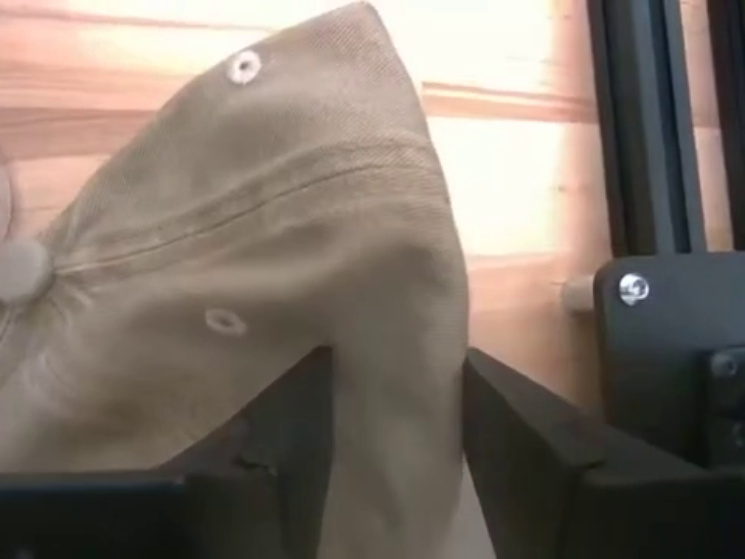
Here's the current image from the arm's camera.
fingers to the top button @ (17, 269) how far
About 95 millimetres from the top button @ (17, 269).

